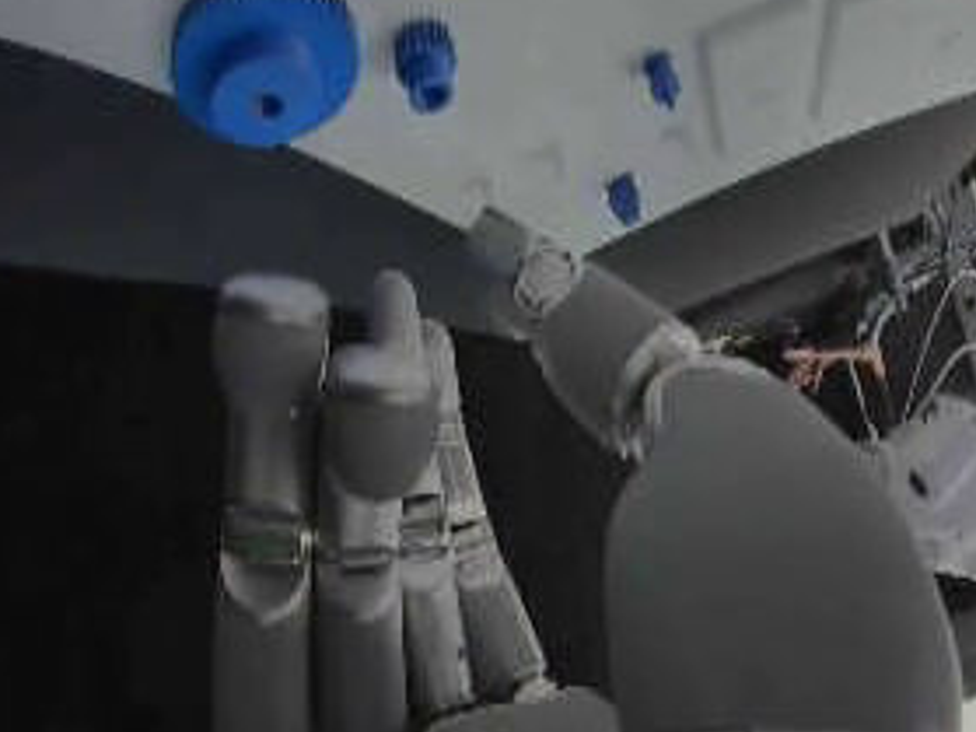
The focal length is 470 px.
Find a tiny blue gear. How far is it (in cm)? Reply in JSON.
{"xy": [425, 61], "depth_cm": 13.2}
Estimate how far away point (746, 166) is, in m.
0.30
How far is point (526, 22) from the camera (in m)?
0.15
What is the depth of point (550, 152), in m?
0.24
